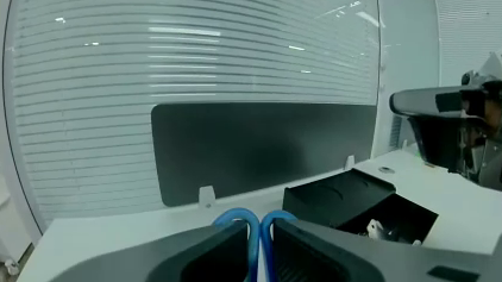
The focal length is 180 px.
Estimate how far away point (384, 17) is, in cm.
65.2
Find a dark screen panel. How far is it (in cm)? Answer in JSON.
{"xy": [255, 143], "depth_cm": 44.7}
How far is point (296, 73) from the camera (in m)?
0.50
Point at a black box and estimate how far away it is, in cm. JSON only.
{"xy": [349, 199], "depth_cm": 34.4}
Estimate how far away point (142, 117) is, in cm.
34.4
